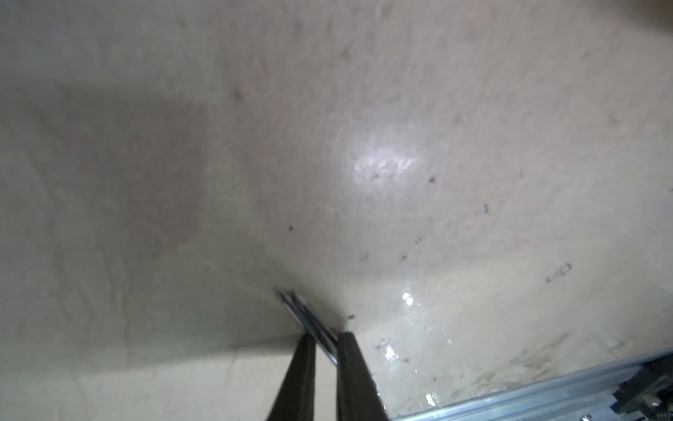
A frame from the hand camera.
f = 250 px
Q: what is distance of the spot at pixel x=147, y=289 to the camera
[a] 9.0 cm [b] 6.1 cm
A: b
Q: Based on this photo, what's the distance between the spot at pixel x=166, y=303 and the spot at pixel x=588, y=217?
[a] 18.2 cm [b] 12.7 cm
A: b
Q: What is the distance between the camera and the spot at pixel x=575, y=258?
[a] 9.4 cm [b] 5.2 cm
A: a
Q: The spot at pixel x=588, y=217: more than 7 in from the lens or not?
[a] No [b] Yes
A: a
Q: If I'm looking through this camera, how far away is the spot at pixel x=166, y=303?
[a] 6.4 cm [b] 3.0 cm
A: a
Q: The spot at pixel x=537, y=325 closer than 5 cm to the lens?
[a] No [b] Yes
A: a
